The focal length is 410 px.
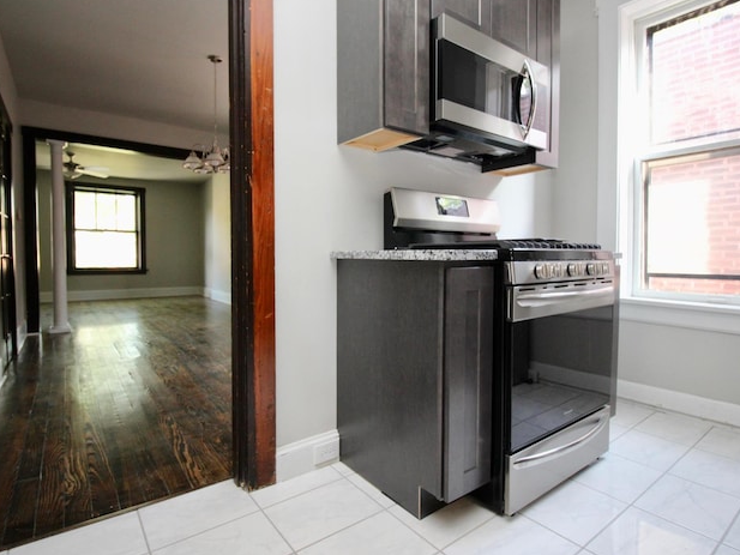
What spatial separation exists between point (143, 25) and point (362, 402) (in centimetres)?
343

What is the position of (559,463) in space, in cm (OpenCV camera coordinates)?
(69, 68, 150)

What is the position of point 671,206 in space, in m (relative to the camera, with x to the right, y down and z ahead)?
(1.76, -0.41, 2.42)

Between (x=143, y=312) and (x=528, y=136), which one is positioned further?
(x=143, y=312)

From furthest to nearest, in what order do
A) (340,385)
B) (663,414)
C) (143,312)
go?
(143,312), (663,414), (340,385)

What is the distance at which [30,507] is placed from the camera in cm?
140

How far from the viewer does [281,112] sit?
156 centimetres

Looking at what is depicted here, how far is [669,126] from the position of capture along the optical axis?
95.5 inches

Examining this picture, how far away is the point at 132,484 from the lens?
155cm

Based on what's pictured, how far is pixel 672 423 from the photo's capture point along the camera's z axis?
2124mm

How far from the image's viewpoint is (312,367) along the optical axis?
5.49 feet

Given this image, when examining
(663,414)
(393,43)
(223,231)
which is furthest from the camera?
(223,231)

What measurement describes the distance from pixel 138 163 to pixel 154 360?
4989mm

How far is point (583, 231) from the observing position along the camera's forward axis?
2.71 m

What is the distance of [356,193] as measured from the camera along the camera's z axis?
1.78 m

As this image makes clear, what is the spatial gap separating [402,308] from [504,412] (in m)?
0.47

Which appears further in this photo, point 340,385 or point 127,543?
point 340,385

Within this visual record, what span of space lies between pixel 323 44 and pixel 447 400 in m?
1.44

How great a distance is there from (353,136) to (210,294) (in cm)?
759

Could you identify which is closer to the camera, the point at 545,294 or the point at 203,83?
the point at 545,294

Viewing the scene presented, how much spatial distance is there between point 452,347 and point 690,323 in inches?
70.0

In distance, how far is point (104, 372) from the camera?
309cm

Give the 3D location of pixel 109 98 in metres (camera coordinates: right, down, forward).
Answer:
(-2.90, -1.99, 4.59)
